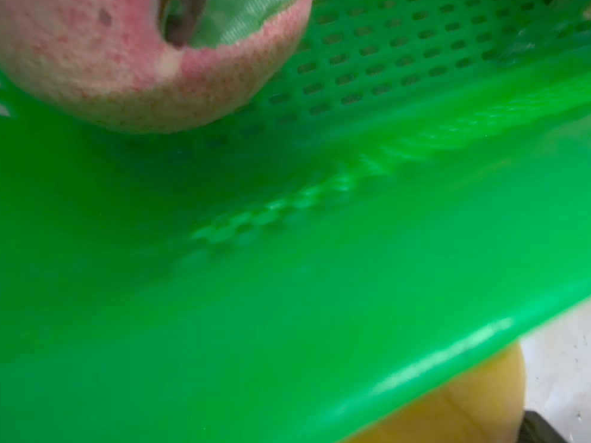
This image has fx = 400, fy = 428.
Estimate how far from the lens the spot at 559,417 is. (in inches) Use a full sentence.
The spot at 559,417 has a depth from the camera of 5.6 in.
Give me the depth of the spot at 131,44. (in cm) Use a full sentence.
Seen from the camera, the spot at 131,44 lies at a depth of 7.2 cm.
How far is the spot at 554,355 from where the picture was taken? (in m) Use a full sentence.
The spot at 554,355 appears at a camera distance of 0.143 m.
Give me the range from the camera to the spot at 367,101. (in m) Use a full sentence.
The estimated depth of the spot at 367,101 from the camera is 0.133 m.
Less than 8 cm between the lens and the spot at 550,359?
No
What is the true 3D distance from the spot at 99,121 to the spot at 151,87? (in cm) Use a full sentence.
The real-world distance between the spot at 99,121 and the spot at 151,87 is approximately 1.5 cm.
